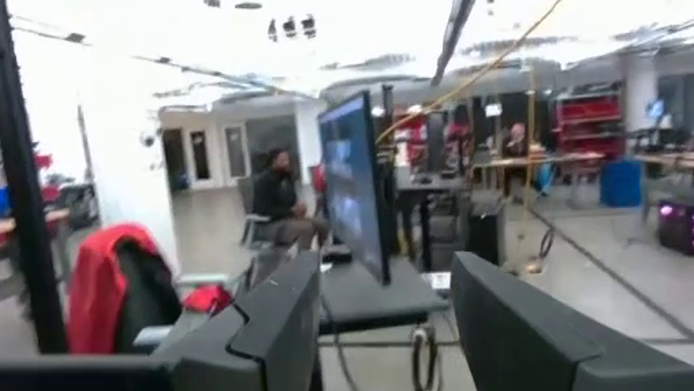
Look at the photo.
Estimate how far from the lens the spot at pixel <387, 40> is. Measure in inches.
190.5
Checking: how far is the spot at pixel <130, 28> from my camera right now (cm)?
387.5
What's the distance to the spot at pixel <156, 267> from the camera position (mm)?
2008
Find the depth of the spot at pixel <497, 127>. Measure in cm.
546.1
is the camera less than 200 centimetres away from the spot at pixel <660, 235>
No.
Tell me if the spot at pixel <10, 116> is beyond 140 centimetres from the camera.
No.
